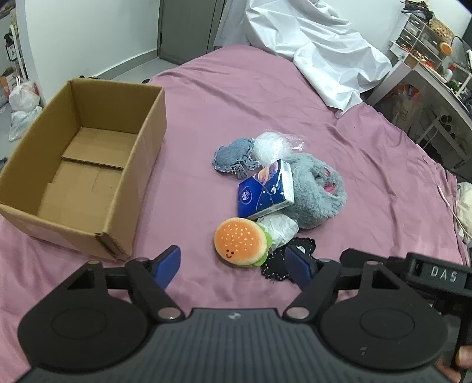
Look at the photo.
To tow the cardboard box at (74, 178) further from the centre of the photo, which side of it should the rope be tied to, left or right?
A) right
B) left
B) left
Does a push to the left in the image carry the fluffy grey toy at (320, 197) toward or away from the plush toy at (241, 242)?
A) toward
B) away from
A) toward
Would the fluffy grey toy at (320, 197) be on the left or right hand side of a person looking over the camera's shoulder?
A) left
B) right
B) right
